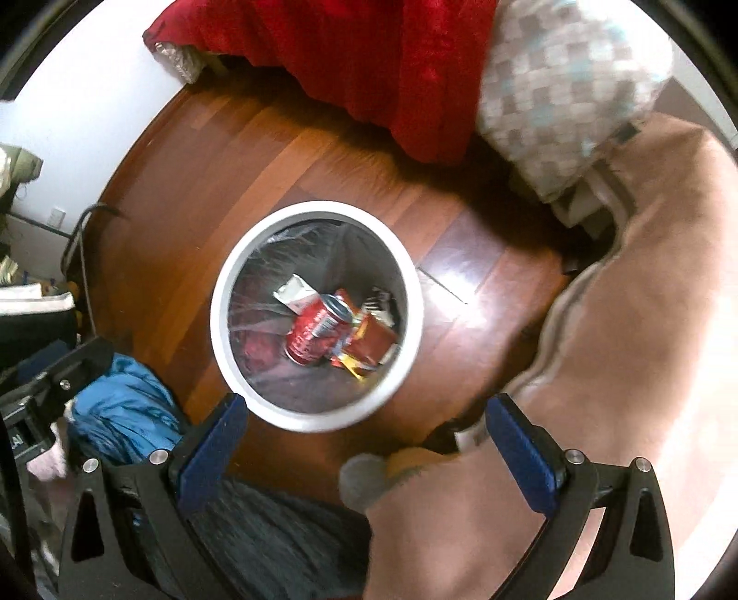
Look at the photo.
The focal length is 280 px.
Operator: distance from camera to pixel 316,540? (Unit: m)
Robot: 0.231 m
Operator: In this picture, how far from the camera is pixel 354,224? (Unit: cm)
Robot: 29.8 cm
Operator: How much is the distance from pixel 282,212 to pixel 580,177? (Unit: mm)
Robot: 410 mm
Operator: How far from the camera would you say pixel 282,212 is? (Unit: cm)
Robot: 31.2 cm
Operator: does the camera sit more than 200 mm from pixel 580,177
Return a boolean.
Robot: true
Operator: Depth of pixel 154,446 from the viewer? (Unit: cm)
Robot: 44.2 cm
